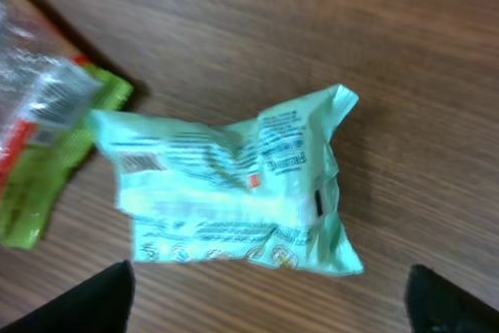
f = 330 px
From the end effector fingertips to the pale green packet it is four centimetres.
To be aimed dead at the barcode at <143, 161>, I should move in my camera view up.
Projected onto the approach axis, the distance from the fingertips to the barcode at <143, 161> comes to five centimetres.
